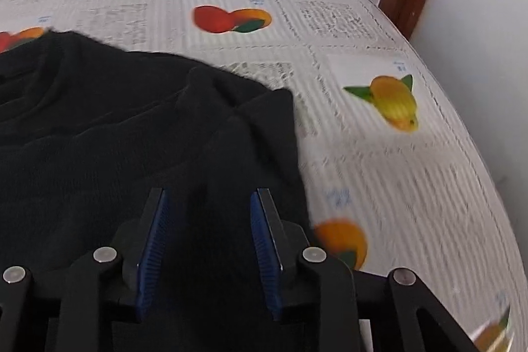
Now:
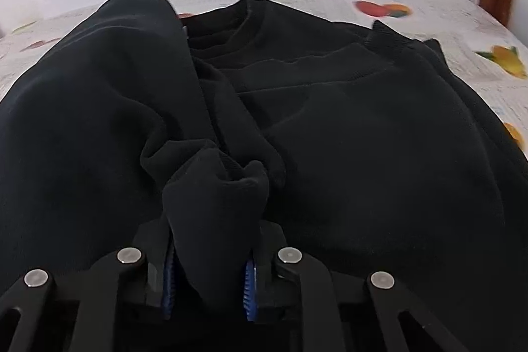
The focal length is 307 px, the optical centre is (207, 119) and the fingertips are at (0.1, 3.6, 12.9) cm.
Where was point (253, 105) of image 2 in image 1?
[0, 228]
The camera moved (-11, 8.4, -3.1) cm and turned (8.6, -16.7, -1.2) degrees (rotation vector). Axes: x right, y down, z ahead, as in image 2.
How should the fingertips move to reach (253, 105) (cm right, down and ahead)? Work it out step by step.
In image 1: (0, 228)
Lens distortion: too large to triangulate
Estimated depth ≈ 18.1 cm
Right of the camera = (x - centre x) * depth / focal length = (253 - 207) * 18.1 / 307 = 2.7 cm
Down from the camera = (y - centre y) * depth / focal length = (105 - 119) * 18.1 / 307 = -0.8 cm
From the fingertips = (right, down, depth) - fingertips = (2.7, -0.8, 18.1) - (0.1, 3.6, 12.9) = (2.6, -4.4, 5.2) cm
Would closing now pinch that exact spot? no
